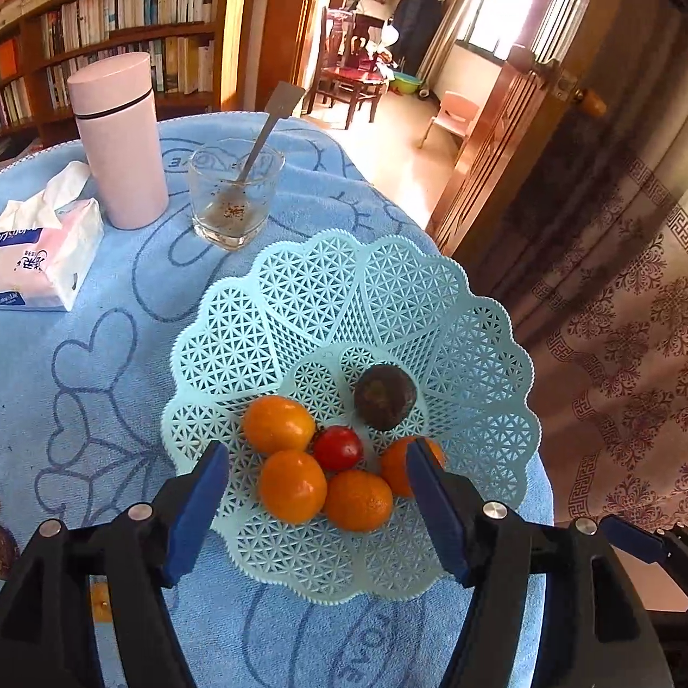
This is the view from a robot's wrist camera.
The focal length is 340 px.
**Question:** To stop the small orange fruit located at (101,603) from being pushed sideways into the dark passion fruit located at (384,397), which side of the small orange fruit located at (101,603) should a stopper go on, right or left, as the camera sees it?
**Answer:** right

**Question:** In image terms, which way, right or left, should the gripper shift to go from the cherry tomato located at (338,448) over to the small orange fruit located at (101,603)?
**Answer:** left

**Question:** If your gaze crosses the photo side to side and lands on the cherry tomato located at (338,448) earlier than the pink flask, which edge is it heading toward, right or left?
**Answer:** left

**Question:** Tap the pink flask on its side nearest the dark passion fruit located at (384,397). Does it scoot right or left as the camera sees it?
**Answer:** left

